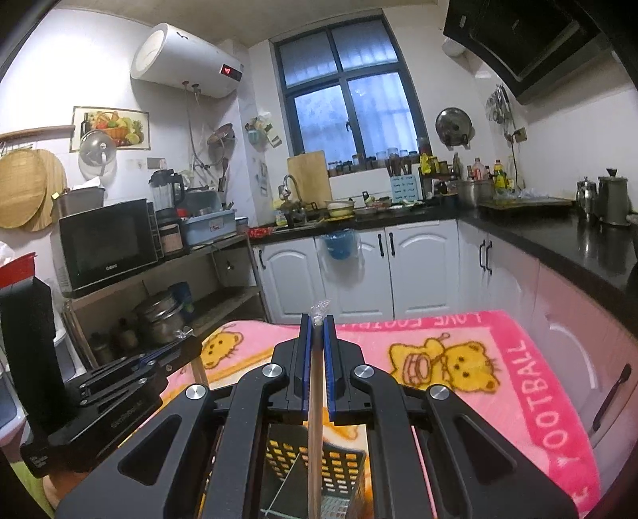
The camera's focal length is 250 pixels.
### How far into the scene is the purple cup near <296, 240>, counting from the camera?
purple cup not visible

### Point to any caddy.
<343, 459>

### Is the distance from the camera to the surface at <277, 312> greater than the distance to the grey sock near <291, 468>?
grey sock not found

